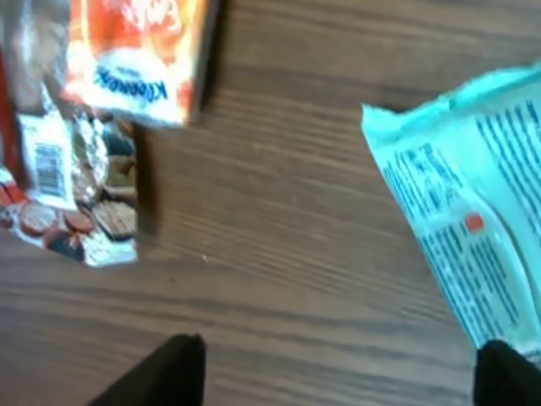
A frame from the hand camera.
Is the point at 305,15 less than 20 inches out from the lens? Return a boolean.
true
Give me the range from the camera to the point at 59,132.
Depth: 24.1 centimetres.
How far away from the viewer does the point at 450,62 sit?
It's about 17.9 centimetres away.
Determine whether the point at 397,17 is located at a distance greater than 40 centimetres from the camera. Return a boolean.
false
